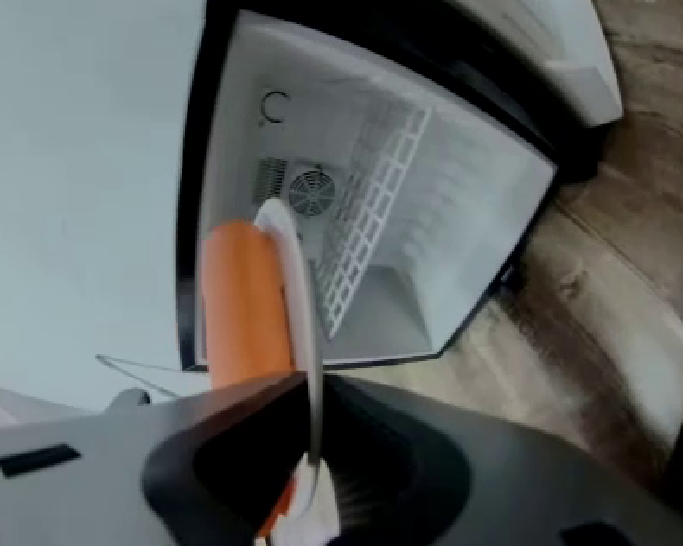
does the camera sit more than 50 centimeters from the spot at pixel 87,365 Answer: yes
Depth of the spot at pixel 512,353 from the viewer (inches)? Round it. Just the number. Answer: 15
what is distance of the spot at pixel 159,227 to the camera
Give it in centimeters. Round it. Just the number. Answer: 55
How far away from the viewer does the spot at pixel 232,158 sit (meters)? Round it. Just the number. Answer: 0.36
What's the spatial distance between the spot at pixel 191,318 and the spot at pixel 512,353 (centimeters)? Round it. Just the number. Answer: 47
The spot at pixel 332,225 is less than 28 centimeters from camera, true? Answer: no
